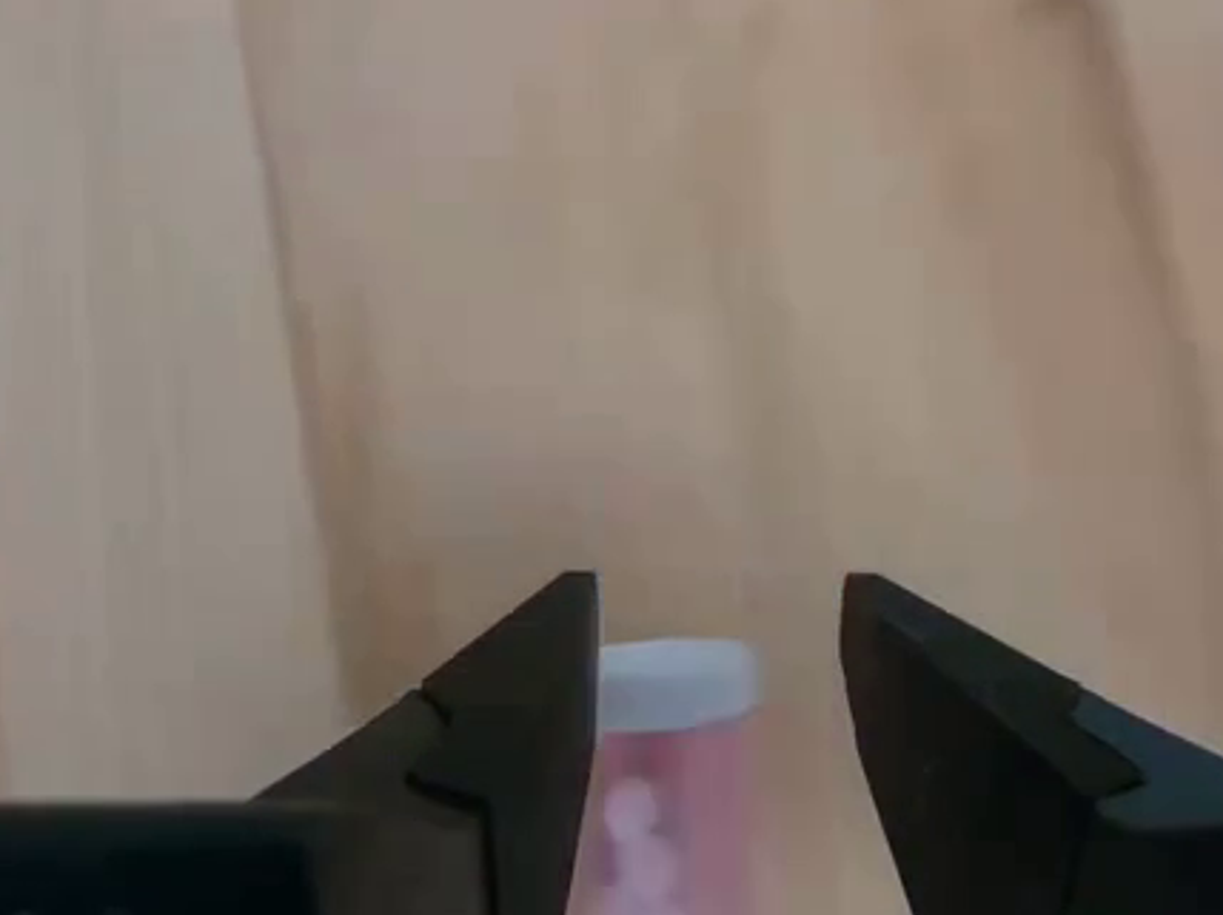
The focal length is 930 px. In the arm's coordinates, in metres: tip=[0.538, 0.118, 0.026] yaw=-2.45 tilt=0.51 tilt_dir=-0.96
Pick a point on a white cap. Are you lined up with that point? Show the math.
White cap: pixel (679, 682)
Spot straight below the gripper: (713, 600)
Error right in the picture ≈ -0.005 m
Error up in the picture ≈ -0.011 m
Picture right, in the arm's axes = (cos(yaw), sin(yaw)) = (cos(-2.45), sin(-2.45)) = (-0.770, -0.638)
Picture up, in the arm's axes = (-sin(yaw), cos(yaw)) = (0.638, -0.770)
Move = error right · picture right + error up · picture up = -0.005 · (-0.770, -0.638) + (-0.011) · (0.638, -0.770) = (-0.003, 0.012) m
Target = tip + move = (0.538, 0.118) + (-0.003, 0.012) = (0.535, 0.130) m
Distance to move = √((-0.003)² + 0.012²) = 0.012 m
Lined up (within 0.02 m)? 0.012 < 0.02, so yes
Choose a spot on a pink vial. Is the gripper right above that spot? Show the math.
Pink vial: pixel (665, 839)
Spot straight below the gripper: (713, 600)
Error right in the picture ≈ -0.007 m
Error up in the picture ≈ -0.033 m
Picture right, in the arm's axes = (cos(yaw), sin(yaw)) = (cos(-2.45), sin(-2.45)) = (-0.770, -0.638)
Picture up, in the arm's axes = (-sin(yaw), cos(yaw)) = (0.638, -0.770)
Move = error right · picture right + error up · picture up = -0.007 · (-0.770, -0.638) + (-0.033) · (0.638, -0.770) = (-0.016, 0.030) m
Target = tip + move = (0.538, 0.118) + (-0.016, 0.030) = (0.522, 0.148) m
Distance to move = √((-0.016)² + 0.030²) = 0.034 m
Lined up (within 0.02 m)? 0.034 ≥ 0.02, so no
